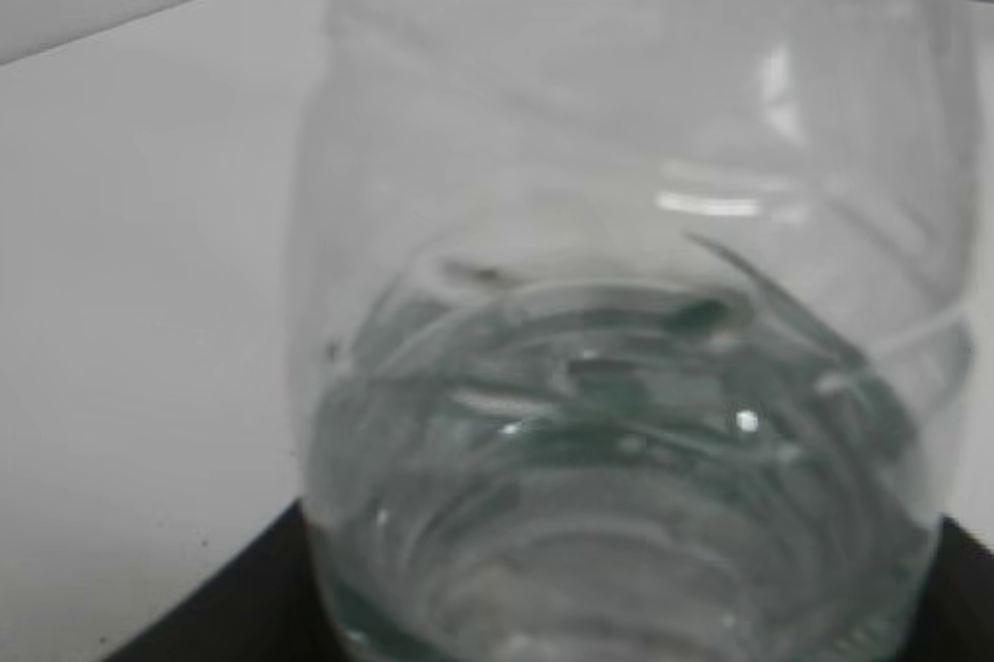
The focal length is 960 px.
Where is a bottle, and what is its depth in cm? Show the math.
Pixel: (633, 219)
Edge pixels: (291, 277), (967, 277)
Apparent size = 967 - 291 = 676 px
Physical size: about 19.8 cm
Distance from the camera = focal length * physical size / apparent size = 960 * 19.8 / 676 = 28.1 cm
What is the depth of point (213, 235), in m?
0.30
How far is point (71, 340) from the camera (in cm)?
24.4
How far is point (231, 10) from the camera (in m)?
0.52
